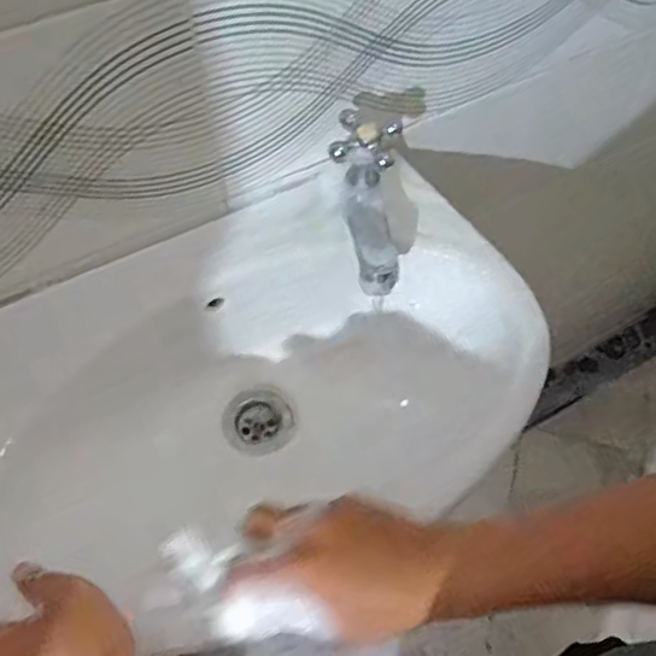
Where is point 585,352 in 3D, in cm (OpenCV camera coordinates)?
(58.7, 5.5, 155.2)

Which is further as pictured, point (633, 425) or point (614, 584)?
point (633, 425)

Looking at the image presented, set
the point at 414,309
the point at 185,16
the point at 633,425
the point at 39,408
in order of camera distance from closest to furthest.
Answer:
1. the point at 185,16
2. the point at 39,408
3. the point at 414,309
4. the point at 633,425

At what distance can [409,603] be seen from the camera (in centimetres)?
39.1

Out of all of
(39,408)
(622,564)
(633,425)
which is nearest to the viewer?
(622,564)

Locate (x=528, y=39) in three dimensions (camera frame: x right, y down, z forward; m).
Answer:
(0.184, -0.265, 0.612)

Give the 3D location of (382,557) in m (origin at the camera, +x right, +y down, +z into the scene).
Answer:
(0.032, 0.132, 0.400)

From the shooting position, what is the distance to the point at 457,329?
570 mm

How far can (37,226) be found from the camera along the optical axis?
0.500 m

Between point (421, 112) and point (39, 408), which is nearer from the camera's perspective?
point (39, 408)

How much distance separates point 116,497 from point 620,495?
376 mm

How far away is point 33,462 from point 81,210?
7.51 inches

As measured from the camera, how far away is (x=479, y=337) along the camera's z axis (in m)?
0.559

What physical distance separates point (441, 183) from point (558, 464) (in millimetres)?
679

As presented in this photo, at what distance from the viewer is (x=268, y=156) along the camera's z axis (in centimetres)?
54.6

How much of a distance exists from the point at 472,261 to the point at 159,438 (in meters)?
0.304

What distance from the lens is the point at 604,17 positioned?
626mm

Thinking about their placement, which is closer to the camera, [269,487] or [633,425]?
[269,487]

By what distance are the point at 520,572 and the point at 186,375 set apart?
34.0cm

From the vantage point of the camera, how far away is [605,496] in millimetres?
386

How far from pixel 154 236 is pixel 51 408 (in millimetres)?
158

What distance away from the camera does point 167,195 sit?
0.542 m

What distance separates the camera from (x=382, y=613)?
0.391 meters
